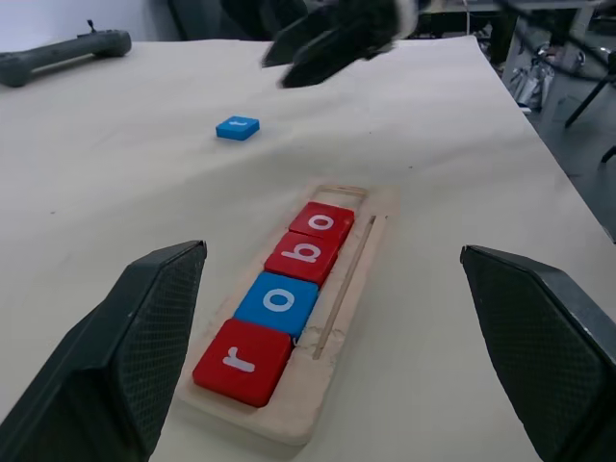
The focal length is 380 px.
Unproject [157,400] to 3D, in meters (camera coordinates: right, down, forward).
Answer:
(-0.029, 0.032, 0.073)

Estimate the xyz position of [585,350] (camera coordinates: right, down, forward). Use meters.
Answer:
(0.045, 0.019, 0.061)

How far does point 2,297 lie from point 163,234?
0.089m

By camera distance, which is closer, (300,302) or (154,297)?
(154,297)

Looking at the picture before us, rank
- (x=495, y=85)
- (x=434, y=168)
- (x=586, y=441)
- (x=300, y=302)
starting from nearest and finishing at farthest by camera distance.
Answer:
(x=586, y=441), (x=300, y=302), (x=434, y=168), (x=495, y=85)

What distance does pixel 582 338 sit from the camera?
0.061 metres

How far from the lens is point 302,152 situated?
0.329 metres

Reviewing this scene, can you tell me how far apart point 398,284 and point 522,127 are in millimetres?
260

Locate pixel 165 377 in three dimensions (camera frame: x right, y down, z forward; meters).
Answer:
(-0.029, 0.029, 0.076)

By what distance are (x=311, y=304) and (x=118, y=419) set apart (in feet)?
0.375

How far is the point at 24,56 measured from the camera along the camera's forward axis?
523mm

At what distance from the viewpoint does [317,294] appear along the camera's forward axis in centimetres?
17.8

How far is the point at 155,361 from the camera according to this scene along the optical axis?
0.071m

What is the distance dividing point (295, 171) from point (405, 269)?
5.17 inches

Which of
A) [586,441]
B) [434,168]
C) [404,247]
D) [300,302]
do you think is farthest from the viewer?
[434,168]

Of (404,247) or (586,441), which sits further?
(404,247)

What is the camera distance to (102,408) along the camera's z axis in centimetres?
6.0

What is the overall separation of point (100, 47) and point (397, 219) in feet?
2.091

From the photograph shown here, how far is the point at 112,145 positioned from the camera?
36.0 cm

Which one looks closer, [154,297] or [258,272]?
[154,297]

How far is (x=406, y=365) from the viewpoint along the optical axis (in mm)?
161

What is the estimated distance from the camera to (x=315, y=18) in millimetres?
270
